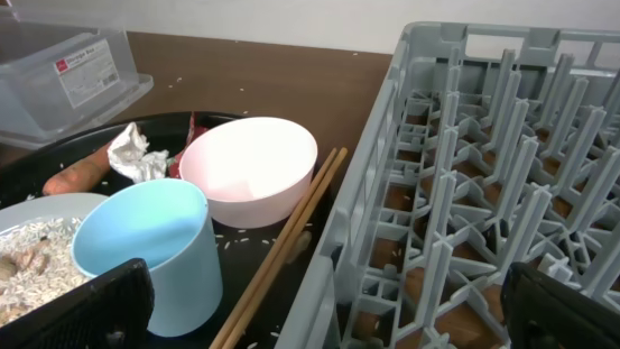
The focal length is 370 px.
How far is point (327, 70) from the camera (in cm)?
58.0
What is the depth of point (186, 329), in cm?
23.8
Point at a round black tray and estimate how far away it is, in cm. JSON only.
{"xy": [7, 185], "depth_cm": 37.0}
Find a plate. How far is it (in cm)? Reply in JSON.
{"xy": [62, 207], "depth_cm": 32.6}
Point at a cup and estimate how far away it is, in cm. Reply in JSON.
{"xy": [149, 224], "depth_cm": 24.5}
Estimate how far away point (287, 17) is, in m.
0.64
